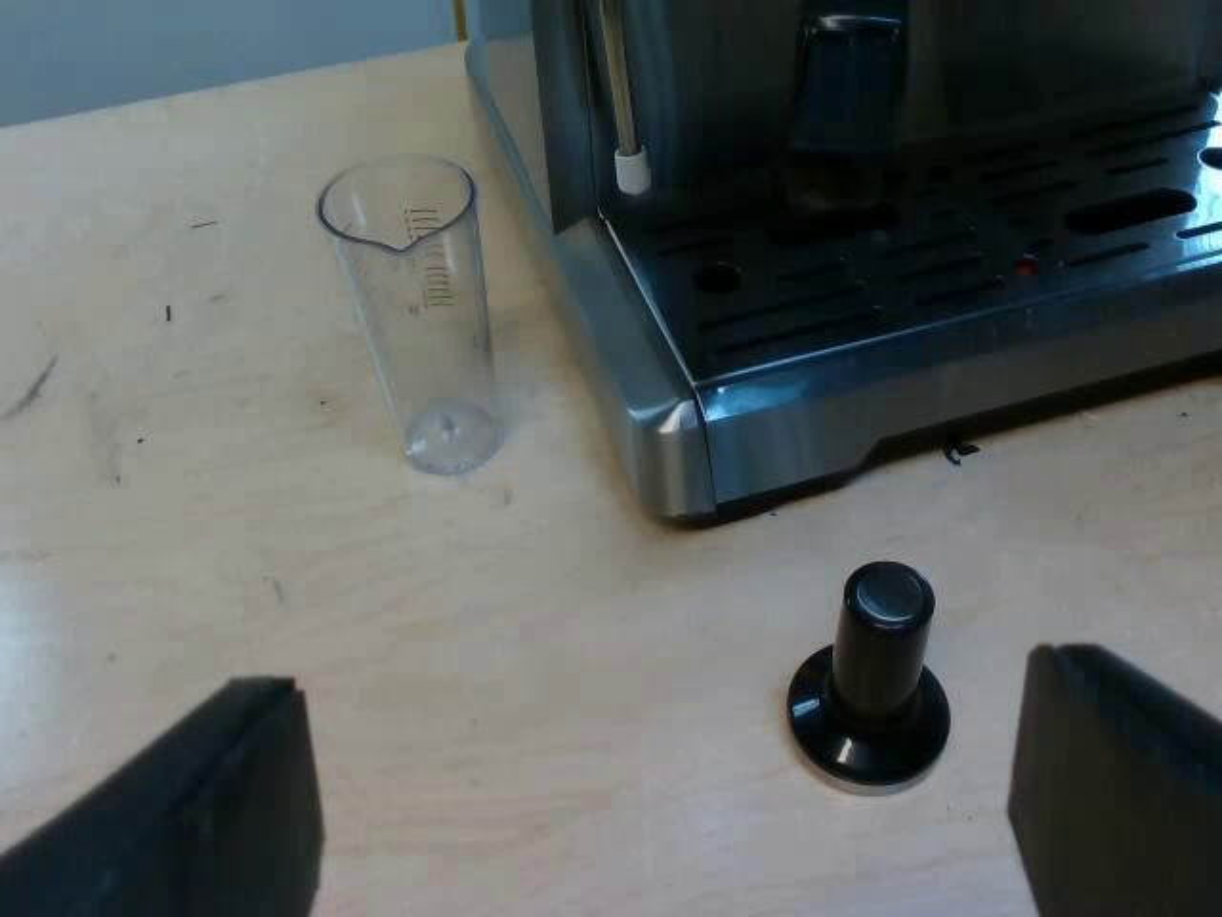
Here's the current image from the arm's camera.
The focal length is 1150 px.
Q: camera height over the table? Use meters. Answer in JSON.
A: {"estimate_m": 0.324}
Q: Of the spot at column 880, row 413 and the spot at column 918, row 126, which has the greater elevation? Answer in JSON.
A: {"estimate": "spot at column 918, row 126"}
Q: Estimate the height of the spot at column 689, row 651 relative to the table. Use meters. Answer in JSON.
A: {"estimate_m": 0.000}
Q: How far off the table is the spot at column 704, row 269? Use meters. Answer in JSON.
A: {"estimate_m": 0.054}
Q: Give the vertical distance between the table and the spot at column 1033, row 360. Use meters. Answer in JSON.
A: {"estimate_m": 0.041}
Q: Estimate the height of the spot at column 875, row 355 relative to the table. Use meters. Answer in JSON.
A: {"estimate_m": 0.053}
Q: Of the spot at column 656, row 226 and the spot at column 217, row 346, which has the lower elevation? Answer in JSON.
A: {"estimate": "spot at column 217, row 346"}
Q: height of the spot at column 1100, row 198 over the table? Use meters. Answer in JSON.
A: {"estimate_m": 0.056}
